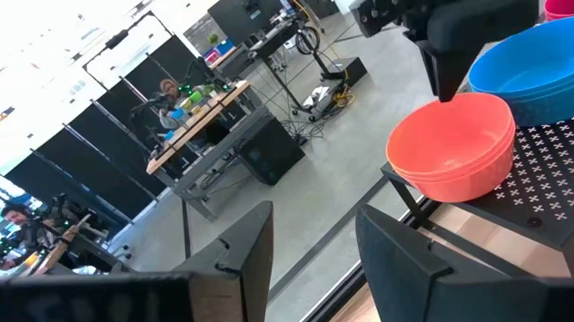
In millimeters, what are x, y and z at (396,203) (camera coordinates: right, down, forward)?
(628, 245, 1672)

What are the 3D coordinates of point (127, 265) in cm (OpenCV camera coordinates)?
(-188.2, 123.5, 345.8)

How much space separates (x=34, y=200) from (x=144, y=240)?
146.3 centimetres

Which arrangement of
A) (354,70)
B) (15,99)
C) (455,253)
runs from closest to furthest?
1. (455,253)
2. (354,70)
3. (15,99)

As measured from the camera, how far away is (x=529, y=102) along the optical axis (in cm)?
27.6

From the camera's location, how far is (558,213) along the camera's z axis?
0.756 feet

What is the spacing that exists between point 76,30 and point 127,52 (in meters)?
0.566

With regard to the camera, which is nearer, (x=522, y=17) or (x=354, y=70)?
(x=522, y=17)

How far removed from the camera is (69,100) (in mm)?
3711

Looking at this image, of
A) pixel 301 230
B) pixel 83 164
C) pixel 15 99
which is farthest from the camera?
pixel 83 164

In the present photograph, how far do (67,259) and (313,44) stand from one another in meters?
3.284

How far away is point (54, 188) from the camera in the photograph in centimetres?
389.1

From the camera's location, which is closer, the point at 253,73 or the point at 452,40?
the point at 452,40

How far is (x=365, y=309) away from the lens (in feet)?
1.375

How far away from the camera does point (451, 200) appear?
29.1cm

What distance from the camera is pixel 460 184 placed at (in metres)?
0.270

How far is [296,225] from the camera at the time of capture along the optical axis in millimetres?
2111

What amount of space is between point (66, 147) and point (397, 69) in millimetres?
4174

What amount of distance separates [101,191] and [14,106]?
1399mm

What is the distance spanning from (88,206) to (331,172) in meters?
3.635

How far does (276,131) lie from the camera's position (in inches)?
103.57

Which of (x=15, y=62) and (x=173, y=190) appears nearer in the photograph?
(x=173, y=190)

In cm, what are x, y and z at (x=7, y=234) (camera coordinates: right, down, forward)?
(-278.3, 73.4, 293.3)
